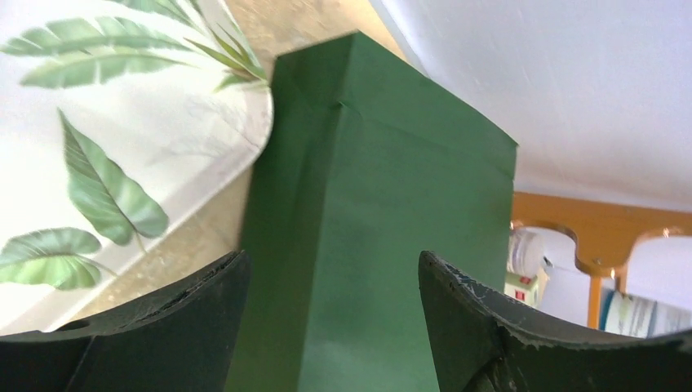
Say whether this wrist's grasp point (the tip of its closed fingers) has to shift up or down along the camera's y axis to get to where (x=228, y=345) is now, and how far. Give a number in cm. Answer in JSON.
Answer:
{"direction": "down", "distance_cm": 2.7}

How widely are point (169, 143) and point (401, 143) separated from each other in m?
0.139

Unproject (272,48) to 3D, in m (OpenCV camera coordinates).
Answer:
(-0.055, -0.105, 0.243)

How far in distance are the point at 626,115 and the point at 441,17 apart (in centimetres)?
18.9

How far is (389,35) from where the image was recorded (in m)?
0.320

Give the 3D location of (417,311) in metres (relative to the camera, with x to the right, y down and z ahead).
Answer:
(0.043, 0.073, 0.229)

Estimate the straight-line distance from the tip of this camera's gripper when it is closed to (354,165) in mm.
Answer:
69

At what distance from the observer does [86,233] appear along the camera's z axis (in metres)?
0.180

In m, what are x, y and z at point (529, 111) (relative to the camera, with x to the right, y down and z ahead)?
(0.190, -0.094, 0.371)

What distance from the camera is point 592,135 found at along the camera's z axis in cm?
35.8

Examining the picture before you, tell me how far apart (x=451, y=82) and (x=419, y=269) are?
30.1 centimetres

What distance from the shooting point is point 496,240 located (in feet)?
1.043

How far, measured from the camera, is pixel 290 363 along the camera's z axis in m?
0.178

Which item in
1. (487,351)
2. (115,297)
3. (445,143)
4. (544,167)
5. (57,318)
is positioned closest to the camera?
(487,351)

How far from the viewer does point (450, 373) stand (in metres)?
0.103

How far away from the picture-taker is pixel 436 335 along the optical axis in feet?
0.393

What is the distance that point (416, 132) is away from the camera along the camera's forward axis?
0.766ft

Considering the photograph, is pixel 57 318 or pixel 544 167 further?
pixel 544 167

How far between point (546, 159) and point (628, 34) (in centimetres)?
20.2

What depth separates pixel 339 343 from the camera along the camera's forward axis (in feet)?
0.639

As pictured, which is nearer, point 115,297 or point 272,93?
point 115,297

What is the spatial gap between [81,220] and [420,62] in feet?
1.108

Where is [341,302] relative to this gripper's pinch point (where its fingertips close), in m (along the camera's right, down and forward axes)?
(0.002, 0.033, 0.047)

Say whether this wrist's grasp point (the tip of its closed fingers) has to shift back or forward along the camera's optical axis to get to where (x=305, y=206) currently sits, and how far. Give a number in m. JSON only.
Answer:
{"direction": "forward", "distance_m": 0.052}

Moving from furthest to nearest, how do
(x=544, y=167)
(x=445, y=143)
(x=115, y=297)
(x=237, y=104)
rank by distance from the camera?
(x=544, y=167), (x=445, y=143), (x=237, y=104), (x=115, y=297)

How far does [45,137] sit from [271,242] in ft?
0.401

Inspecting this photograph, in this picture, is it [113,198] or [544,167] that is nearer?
[113,198]
